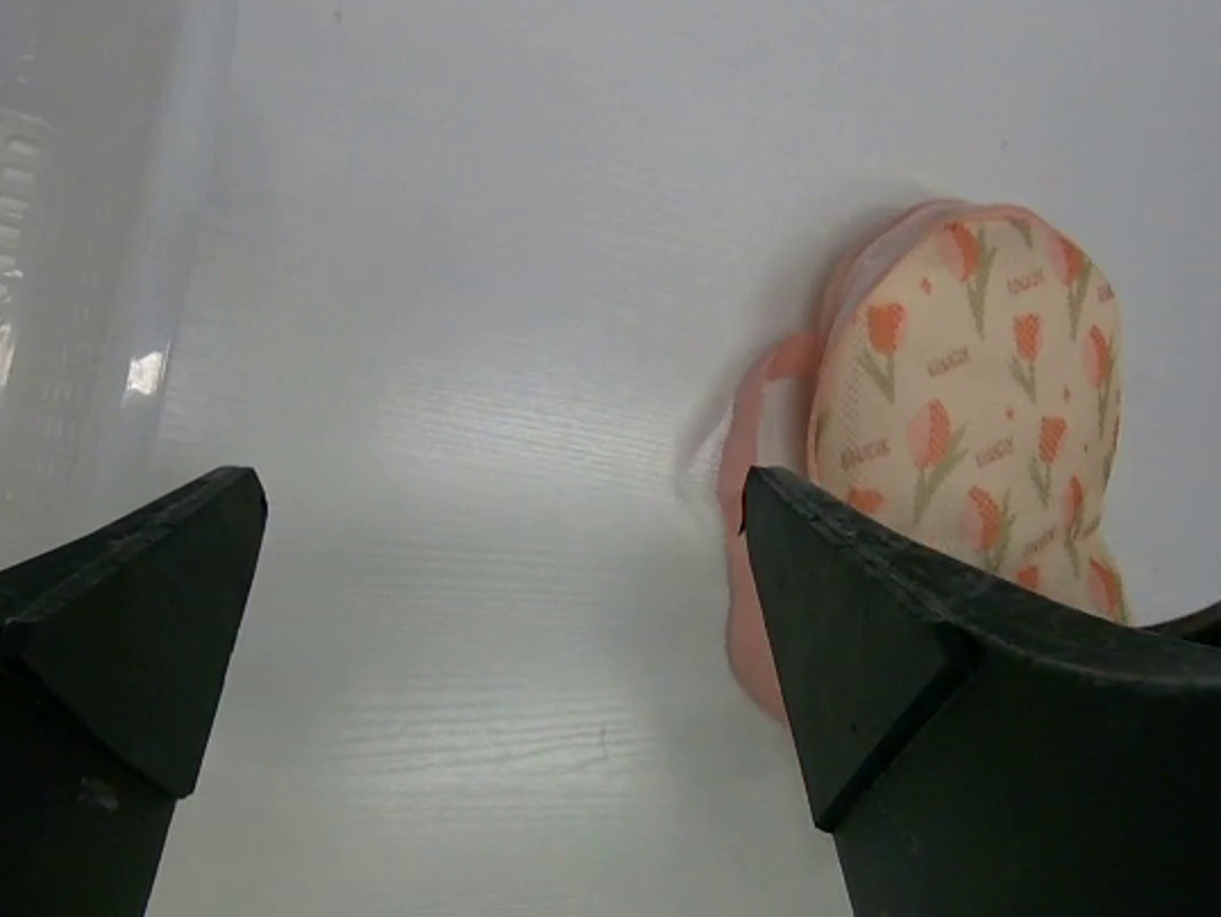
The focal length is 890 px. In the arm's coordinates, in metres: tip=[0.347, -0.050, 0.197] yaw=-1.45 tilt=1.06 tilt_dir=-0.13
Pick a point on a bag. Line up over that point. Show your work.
Bag: at (961, 355)
Where the gripper would land: (308, 485)
Offset right in the picture ~ 0.285 m
Offset up in the picture ~ 0.058 m
Picture right, in the arm's axes = (cos(yaw), sin(yaw)) = (cos(-1.45), sin(-1.45)) = (0.121, -0.993)
Picture up, in the arm's axes = (-sin(yaw), cos(yaw)) = (0.993, 0.121)
Move = offset right * picture right + offset up * picture up = 0.285 * (0.121, -0.993) + 0.058 * (0.993, 0.121) = (0.092, -0.276) m
New position = tip + move = (0.347, -0.050) + (0.092, -0.276) = (0.439, -0.326) m
Length of the move = sqrt(0.092**2 + (-0.276)**2) = 0.291 m
Lined up to begin with (within 0.02 m)? 0.291 >= 0.02, so no
